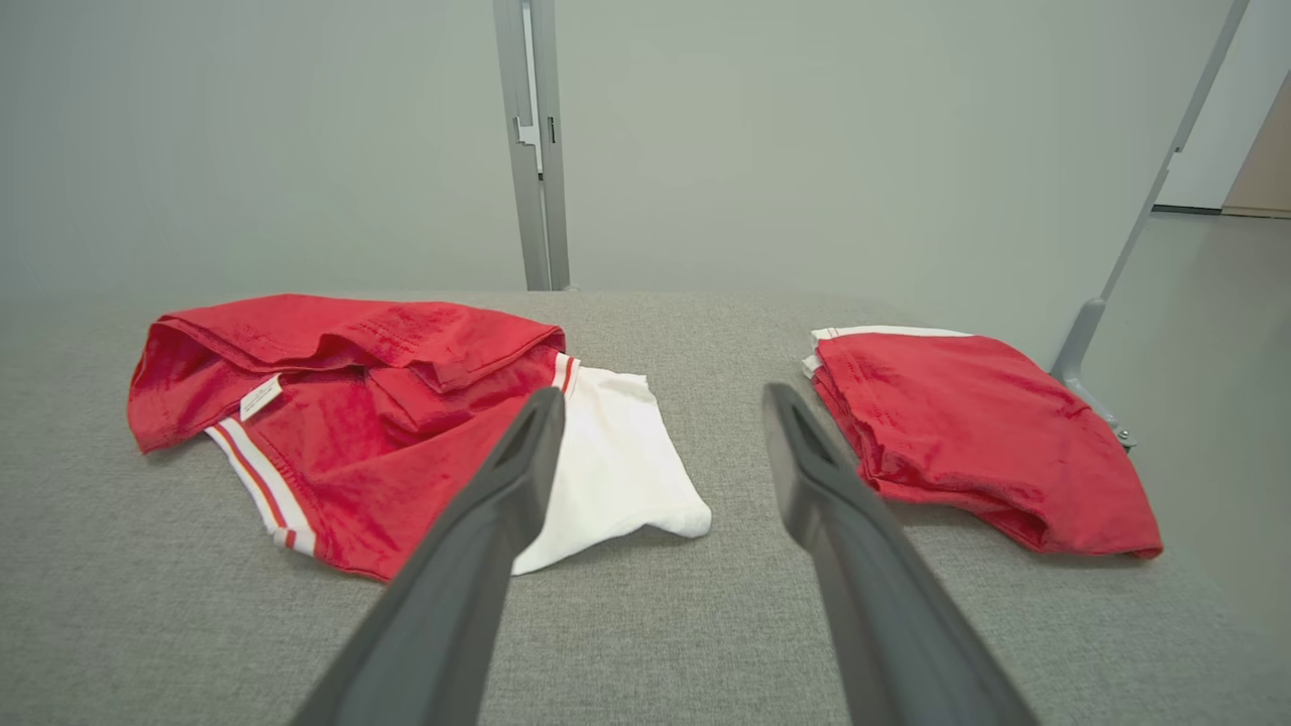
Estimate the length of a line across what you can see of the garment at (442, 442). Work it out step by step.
True size ~ 30.2 cm
Edge pixels: (131, 427), (675, 454)
Size in pixels = sqrt((675 - 131)**2 + (454 - 427)**2) = 545 px
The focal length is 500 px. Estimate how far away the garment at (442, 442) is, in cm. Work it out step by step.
Depth = focal length * true size / size in pixels = 500 * 30.2 / 545 = 27.7 cm
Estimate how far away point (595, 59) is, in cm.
68.4
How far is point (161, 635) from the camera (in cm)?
19.6
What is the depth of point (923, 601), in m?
0.06
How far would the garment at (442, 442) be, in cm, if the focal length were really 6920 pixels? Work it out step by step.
Depth = focal length * true size / size in pixels = 6920 * 30.2 / 545 = 383.5 cm
